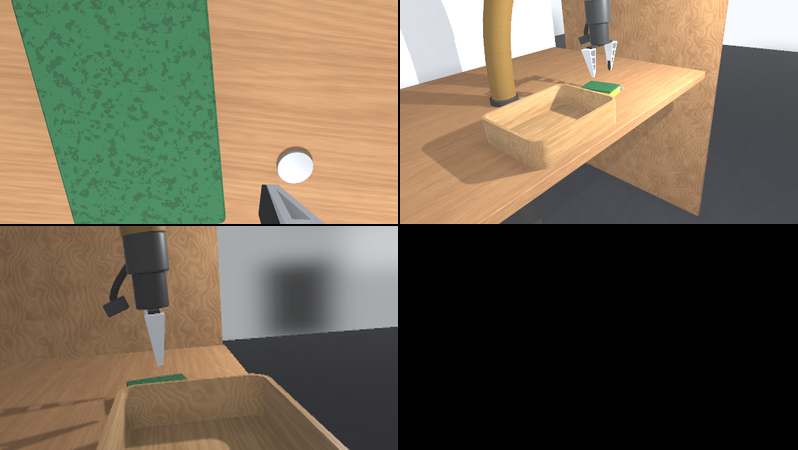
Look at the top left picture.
[request] What's the along-axis gap between the gripper tips and the coin?
[reply] Roughly 2.7 inches.
[request] Left or right of the gripper: the coin?
[reply] From what I can see, right.
[request] Measure the gap from the fingertips to the sponge.
[reply] About 1.7 inches from the sponge.
